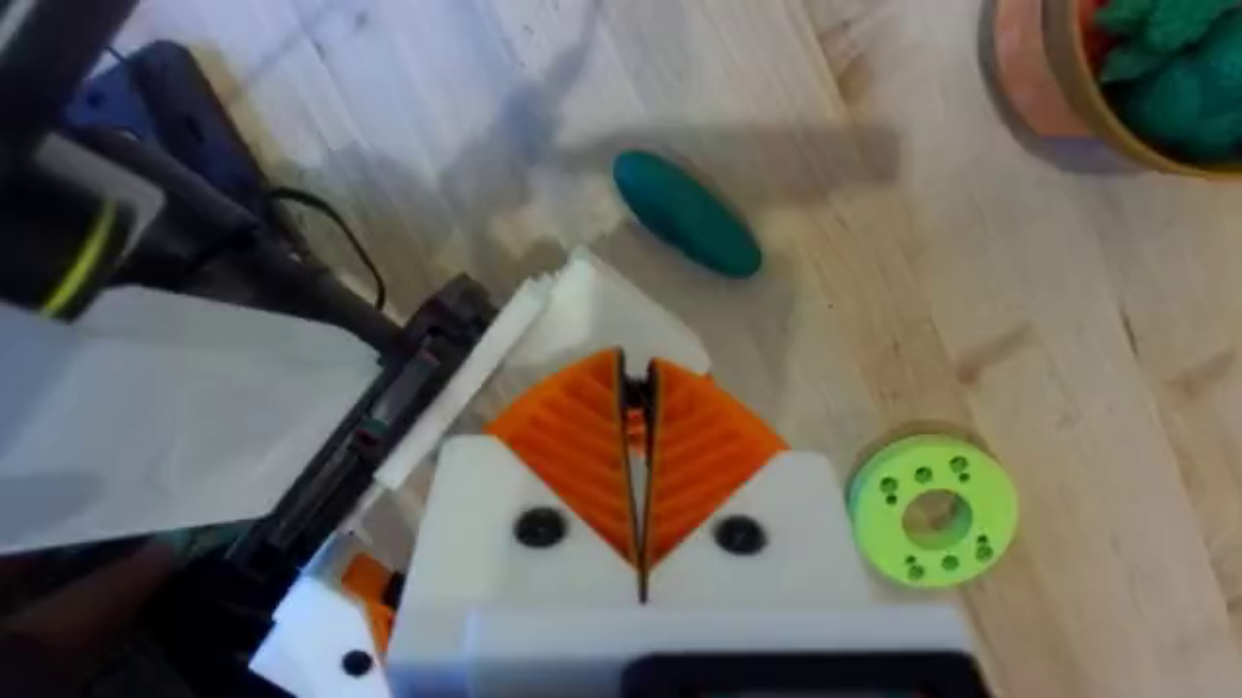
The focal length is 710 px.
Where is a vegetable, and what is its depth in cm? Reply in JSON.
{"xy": [686, 214], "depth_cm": 34.6}
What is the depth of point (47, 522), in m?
0.136
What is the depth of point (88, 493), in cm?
14.1
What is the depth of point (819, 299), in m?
0.385
